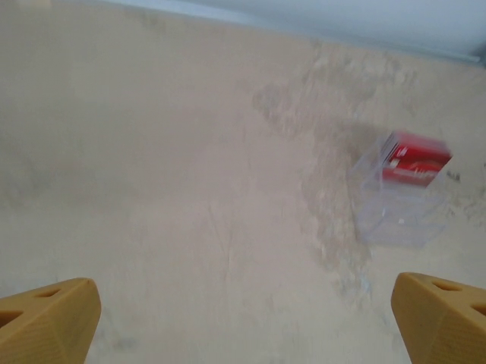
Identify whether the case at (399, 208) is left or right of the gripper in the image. right
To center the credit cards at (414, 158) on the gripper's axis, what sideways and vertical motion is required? 21cm to the right, then 6cm down
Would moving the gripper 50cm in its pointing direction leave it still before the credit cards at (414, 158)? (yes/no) no
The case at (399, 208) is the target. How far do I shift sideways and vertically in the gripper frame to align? 22cm to the right, then 15cm down
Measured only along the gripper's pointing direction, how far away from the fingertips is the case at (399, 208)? 29cm
